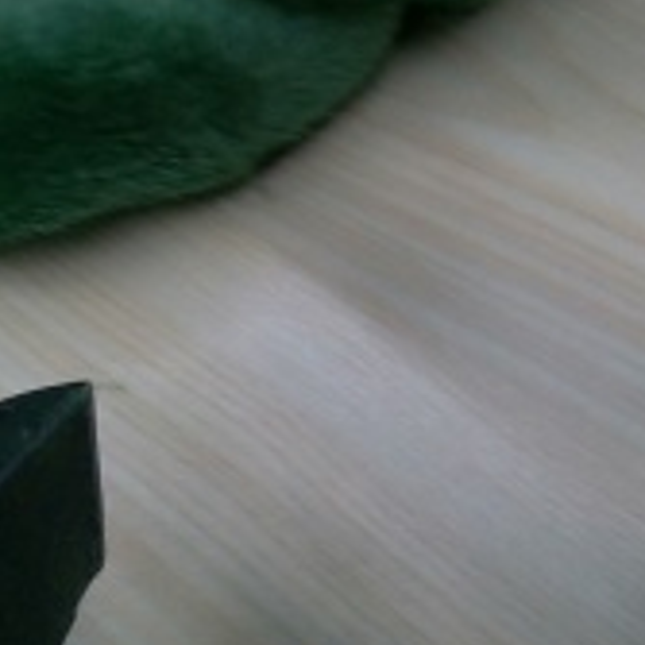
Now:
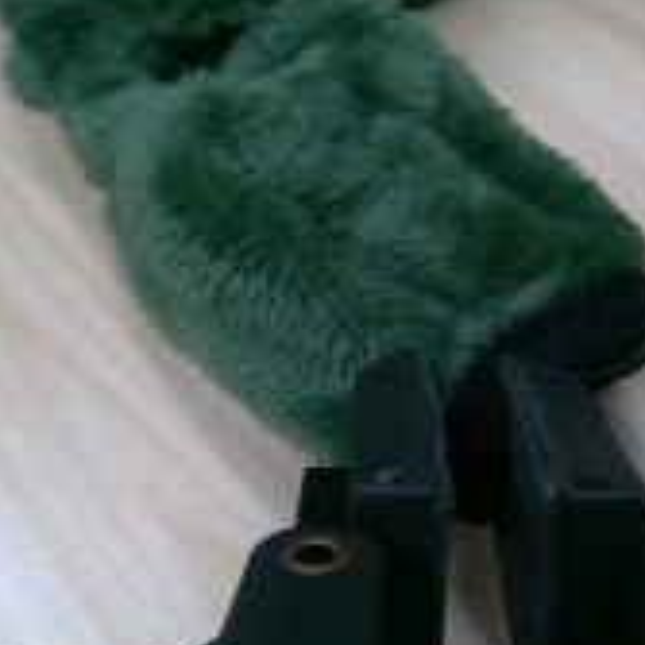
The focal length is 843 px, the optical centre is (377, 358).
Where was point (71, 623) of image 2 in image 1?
out of view
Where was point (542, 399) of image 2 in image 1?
on the gripper
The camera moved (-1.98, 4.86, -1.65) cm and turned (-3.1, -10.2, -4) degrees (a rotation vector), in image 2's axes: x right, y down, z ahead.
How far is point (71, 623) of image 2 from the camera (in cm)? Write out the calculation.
Match in image 1: out of view, so can't triangulate
Estimated depth: about 12.2 cm
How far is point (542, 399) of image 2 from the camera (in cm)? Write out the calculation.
Match in image 1: it moves with the camera, so can't triangulate
Estimated depth: about 8.6 cm
